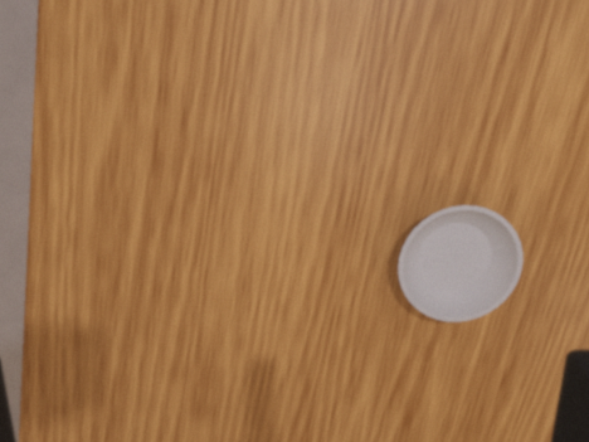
how far away is the bowl at (459, 263) from the camera in this shot
[A] 757 millimeters [B] 3004 millimeters [C] 1508 millimeters [D] 380 millimeters
[D]

closest to cam between point (467, 106) and point (27, 426)?
[A] point (467, 106) [B] point (27, 426)
[A]

What's the range from the camera to point (512, 295)?
[A] 226 millimeters [B] 392 millimeters
[B]

Estimate depth: point (491, 98).
[A] 353 millimeters [B] 677 millimeters
[A]

Answer this for the image: point (336, 108) closer to the camera than point (317, 373)?
[A] No [B] Yes
[B]

Guess how far point (74, 326) is from the lens.
[A] 111 millimeters [B] 208 millimeters [C] 389 millimeters
[C]

Judging from the image, how far is the bowl at (459, 263) from point (336, 108)?
[A] 126 millimeters [B] 58 millimeters [C] 27 millimeters [D] 12 millimeters
[A]

